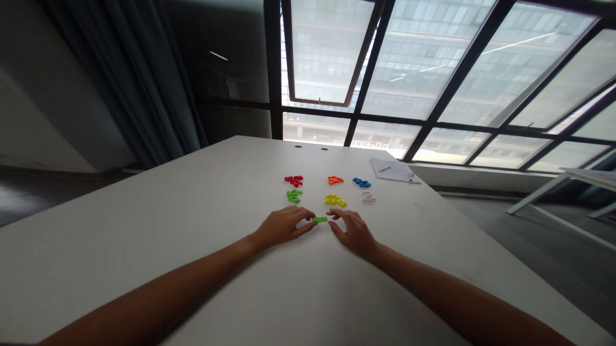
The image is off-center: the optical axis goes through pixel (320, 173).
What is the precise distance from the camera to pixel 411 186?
2.338 feet

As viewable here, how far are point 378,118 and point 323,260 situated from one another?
5.590 feet

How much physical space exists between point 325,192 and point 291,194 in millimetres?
128

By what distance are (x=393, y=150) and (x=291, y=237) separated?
6.948 feet

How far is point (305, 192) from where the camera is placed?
0.576 m

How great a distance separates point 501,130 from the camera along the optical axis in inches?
69.87

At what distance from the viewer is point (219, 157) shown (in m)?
0.746

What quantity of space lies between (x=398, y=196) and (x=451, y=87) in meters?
1.701

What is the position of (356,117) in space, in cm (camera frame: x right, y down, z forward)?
(36.0, -74.6, 151.2)

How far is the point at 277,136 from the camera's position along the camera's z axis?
169.5cm

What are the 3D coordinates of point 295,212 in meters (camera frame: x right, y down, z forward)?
(-0.056, 0.121, 0.346)

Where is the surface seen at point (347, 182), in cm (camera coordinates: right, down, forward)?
(12.5, 5.9, 68.7)

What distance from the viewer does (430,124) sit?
166.1cm

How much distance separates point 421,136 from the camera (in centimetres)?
179.6

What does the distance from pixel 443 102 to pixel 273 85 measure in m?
1.684

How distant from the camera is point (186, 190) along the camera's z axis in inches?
25.64

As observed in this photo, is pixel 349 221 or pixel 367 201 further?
pixel 367 201

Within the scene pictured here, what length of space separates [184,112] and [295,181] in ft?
5.412

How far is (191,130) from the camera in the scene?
61.07 inches
